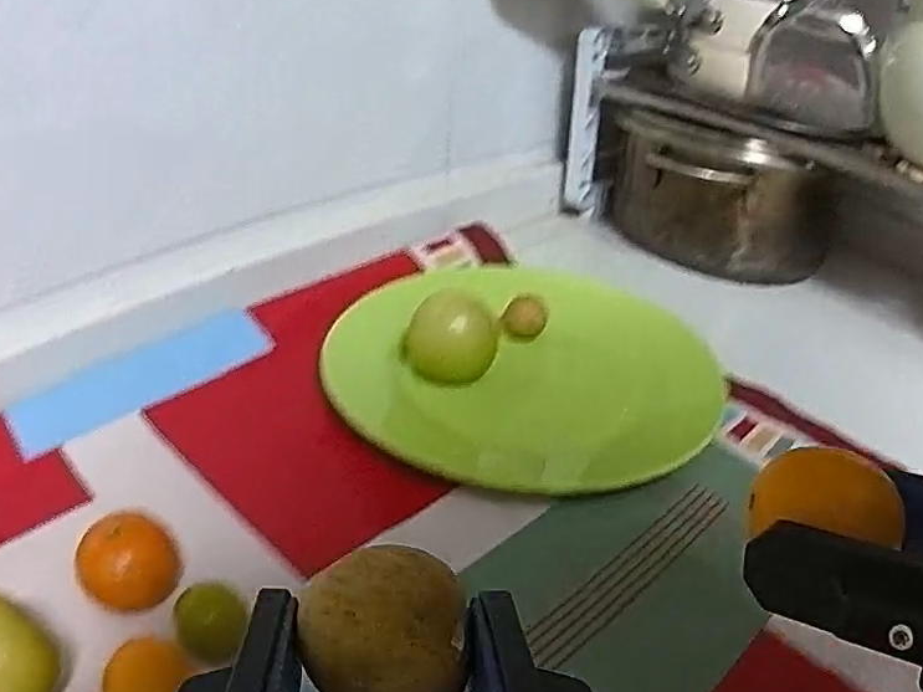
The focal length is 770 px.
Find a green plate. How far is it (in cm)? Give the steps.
Pixel: (594, 406)
Opposite edges: (323, 345), (720, 414)
Apparent size = √((720 − 323)² + (414 − 345)²) = 403 px
Actual size ≈ 21.5 cm
Depth = focal length × actual size / apparent size = 770 × 21.5 / 403 = 41.1 cm
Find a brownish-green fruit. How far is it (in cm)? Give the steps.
Pixel: (380, 614)
Opposite edges: (299, 641), (461, 635)
Apparent size = √((461 − 299)² + (641 − 635)²) = 162 px
Actual size ≈ 2.4 cm
Depth = focal length × actual size / apparent size = 770 × 2.4 / 162 = 11.4 cm
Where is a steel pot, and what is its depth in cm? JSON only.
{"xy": [739, 210], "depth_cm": 50.3}
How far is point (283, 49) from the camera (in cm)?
41.4
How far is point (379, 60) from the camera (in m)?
0.463
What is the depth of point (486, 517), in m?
0.335
